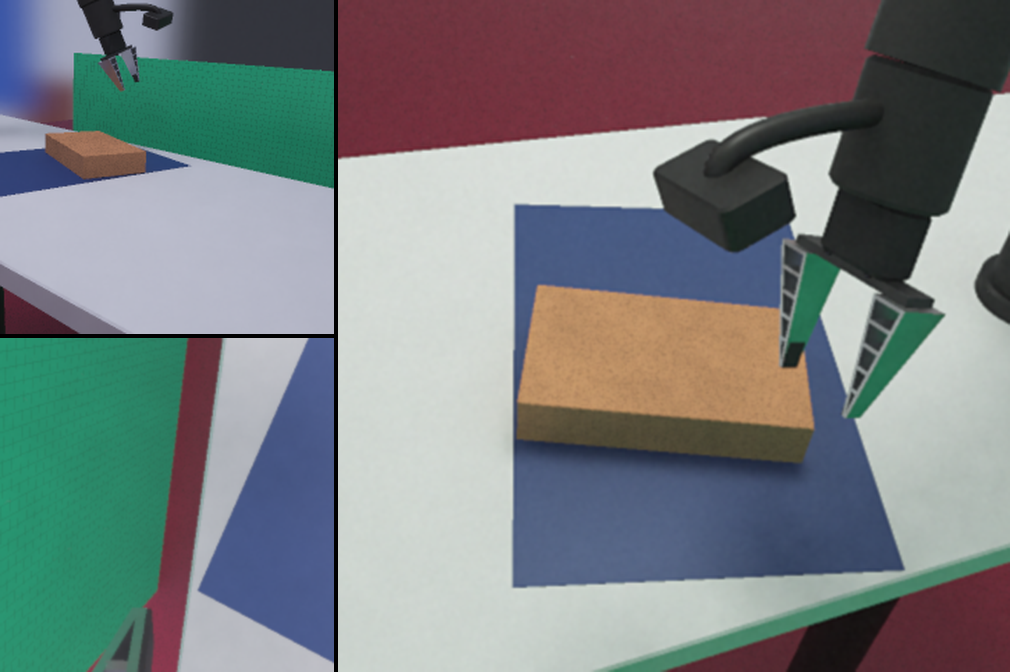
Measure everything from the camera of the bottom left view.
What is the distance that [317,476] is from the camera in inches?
10.85

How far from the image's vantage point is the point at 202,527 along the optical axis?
0.997 ft

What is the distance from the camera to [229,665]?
1.056 feet

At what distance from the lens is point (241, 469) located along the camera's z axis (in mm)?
288

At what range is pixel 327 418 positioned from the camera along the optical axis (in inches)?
10.49

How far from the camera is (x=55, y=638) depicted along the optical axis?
0.942 metres

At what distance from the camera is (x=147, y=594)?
130.7cm

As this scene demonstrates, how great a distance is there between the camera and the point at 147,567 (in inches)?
49.82
